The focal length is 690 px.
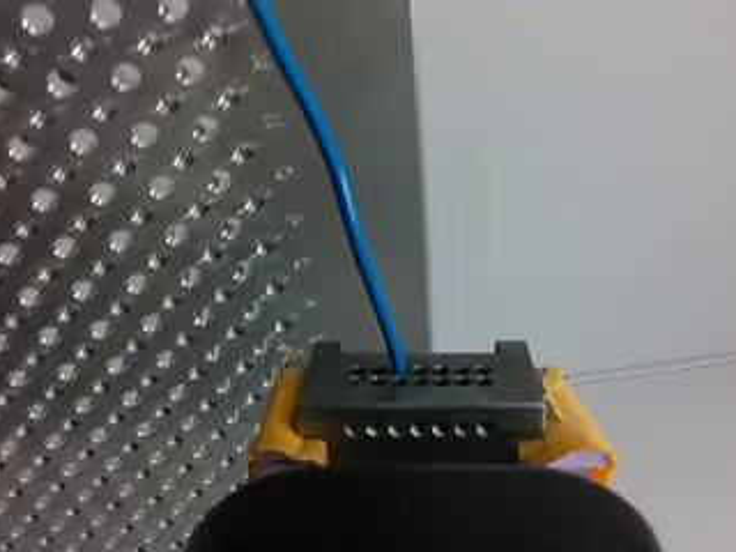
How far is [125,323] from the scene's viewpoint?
0.934ft

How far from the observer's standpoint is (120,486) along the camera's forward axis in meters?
0.342

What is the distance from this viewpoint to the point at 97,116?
9.28 inches

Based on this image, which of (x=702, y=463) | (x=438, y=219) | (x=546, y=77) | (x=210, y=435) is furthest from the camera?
(x=702, y=463)

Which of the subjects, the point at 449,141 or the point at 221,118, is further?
the point at 449,141

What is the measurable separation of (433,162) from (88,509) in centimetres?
24.5

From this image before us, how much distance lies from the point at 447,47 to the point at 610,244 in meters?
0.118

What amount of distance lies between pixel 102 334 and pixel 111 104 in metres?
0.099

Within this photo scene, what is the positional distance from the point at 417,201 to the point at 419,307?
51 mm

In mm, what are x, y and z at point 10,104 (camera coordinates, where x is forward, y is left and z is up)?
(231, 114, 55)

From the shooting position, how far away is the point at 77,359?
0.963 feet

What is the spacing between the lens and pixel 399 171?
255 mm

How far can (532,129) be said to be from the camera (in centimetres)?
25.9

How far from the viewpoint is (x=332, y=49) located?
22.8cm

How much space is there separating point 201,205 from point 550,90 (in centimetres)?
13.4

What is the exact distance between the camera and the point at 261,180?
25.3cm

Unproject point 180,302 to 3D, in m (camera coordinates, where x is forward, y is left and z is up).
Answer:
(0.282, 0.075, -0.011)

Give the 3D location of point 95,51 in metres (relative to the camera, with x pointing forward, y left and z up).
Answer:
(0.223, 0.084, 0.069)

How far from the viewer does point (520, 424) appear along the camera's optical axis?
0.111 m

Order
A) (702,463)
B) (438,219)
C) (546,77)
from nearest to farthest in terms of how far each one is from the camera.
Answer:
1. (546,77)
2. (438,219)
3. (702,463)

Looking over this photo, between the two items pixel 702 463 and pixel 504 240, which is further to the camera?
pixel 702 463

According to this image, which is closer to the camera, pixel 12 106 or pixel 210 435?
pixel 12 106

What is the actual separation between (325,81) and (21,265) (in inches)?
5.22
